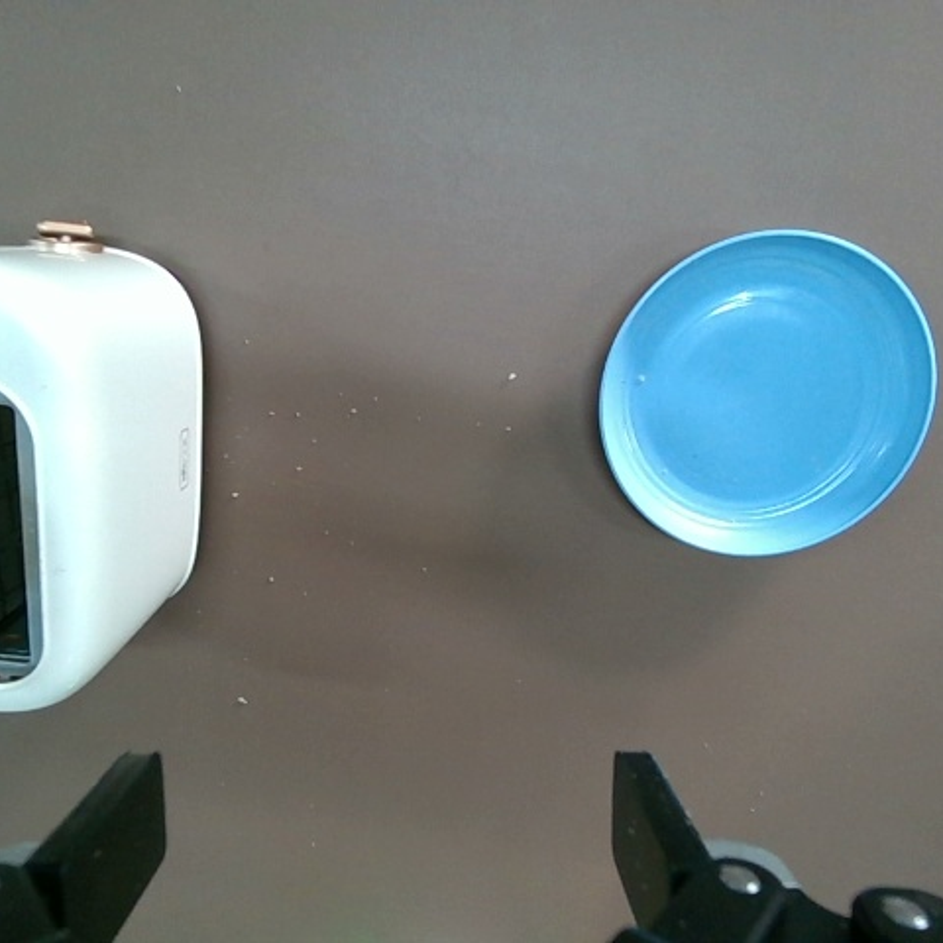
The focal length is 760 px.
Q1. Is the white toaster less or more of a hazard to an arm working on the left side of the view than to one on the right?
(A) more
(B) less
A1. A

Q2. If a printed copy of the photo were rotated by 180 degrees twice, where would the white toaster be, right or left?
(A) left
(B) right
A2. A

